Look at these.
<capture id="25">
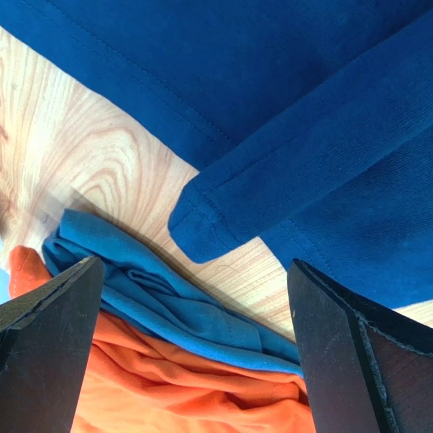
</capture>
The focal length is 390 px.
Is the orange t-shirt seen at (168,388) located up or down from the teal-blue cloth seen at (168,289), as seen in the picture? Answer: down
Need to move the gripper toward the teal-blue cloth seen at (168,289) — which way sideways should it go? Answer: left
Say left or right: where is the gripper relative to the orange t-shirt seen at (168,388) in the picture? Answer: right
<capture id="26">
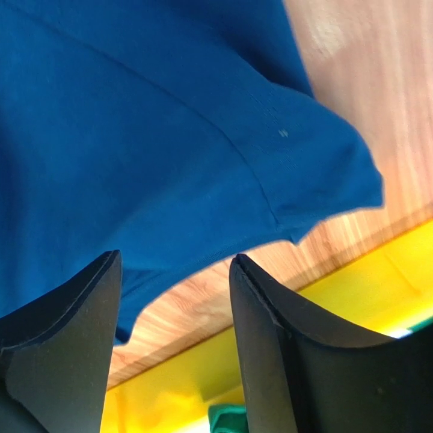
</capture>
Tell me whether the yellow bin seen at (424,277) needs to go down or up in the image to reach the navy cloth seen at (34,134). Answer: up
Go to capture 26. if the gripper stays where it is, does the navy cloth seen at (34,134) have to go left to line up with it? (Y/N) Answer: N
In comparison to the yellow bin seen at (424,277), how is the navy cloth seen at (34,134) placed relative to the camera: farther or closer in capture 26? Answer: closer
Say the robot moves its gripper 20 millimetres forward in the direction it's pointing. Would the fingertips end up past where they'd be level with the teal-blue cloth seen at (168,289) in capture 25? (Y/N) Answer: N
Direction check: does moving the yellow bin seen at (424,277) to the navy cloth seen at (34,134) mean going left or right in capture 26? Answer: left
